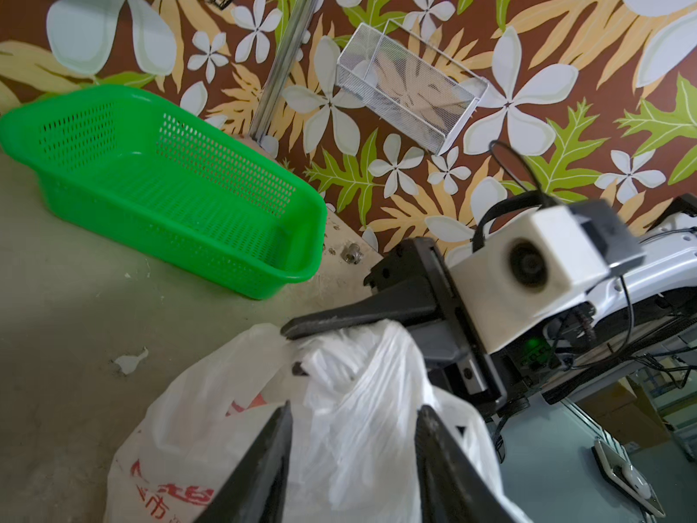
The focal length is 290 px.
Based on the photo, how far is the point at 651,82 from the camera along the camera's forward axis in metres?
0.493

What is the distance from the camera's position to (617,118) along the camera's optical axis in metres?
0.529

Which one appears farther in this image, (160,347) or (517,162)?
(517,162)

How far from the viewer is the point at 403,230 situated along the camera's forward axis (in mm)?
792

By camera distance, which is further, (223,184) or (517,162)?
(517,162)

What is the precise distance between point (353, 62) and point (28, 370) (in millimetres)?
686

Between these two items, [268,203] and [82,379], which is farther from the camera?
[268,203]

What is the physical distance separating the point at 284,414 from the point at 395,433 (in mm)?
46

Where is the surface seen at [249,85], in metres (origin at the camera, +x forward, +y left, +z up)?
(0.739, 0.247, 0.415)

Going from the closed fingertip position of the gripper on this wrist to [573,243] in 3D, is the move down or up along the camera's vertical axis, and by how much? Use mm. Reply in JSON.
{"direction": "up", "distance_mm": 55}

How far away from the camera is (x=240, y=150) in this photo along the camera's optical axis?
53.8cm

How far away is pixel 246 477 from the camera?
0.067 m

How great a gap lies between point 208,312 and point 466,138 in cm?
61.0

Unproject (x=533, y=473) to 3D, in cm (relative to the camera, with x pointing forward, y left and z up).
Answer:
(53.8, -34.4, -36.8)

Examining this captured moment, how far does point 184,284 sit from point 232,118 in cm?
52.2

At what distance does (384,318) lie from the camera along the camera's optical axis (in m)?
0.149

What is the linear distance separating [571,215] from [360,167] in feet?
2.330

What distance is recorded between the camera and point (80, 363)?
297 mm

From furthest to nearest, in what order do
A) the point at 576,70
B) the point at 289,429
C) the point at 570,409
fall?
1. the point at 570,409
2. the point at 576,70
3. the point at 289,429

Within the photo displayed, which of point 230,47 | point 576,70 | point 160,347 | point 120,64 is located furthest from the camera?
point 230,47

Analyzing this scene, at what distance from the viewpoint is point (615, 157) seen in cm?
54.9

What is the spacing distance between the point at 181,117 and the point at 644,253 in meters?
0.606

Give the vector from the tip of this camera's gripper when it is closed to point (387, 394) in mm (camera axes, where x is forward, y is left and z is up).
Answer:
(23, -13, -1)

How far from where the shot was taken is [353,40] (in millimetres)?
589

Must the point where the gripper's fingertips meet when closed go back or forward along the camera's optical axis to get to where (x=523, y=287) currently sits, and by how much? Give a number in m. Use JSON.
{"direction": "forward", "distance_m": 0.025}

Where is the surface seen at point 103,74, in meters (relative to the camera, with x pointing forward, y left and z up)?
(0.472, 0.387, 0.278)

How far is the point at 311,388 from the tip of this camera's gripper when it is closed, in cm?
3.0
